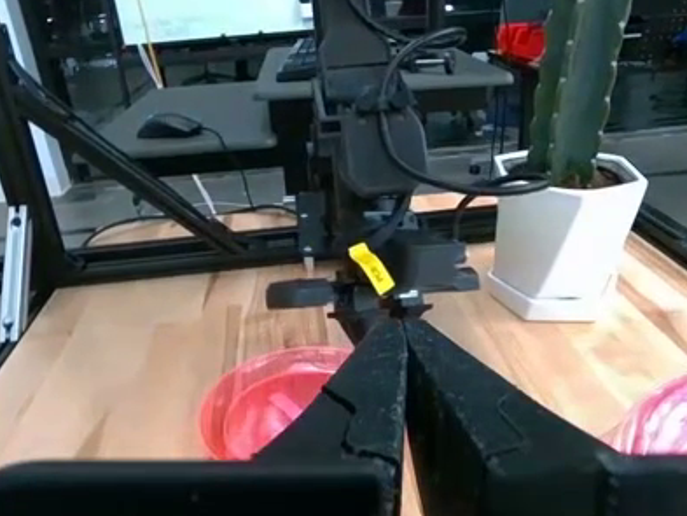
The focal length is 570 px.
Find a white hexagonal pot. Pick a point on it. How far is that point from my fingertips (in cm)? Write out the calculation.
Where the fingertips would meet: pixel (408, 341), depth ≈ 10.9 cm
White hexagonal pot: pixel (569, 244), depth ≈ 52.3 cm
Ahead = object depth - fingertip depth = 52.3 - 10.9 = 41.4 cm
Right of the fingertips ≈ 18.7 cm
Down from the fingertips ≈ -1.9 cm
Straight-line distance = √(ahead² + right² + down²) = √(41.4² + 18.7² + (-1.9)²) = 45.5 cm
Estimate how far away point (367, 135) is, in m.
0.38
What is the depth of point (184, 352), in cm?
55.8
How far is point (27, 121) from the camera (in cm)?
62.4
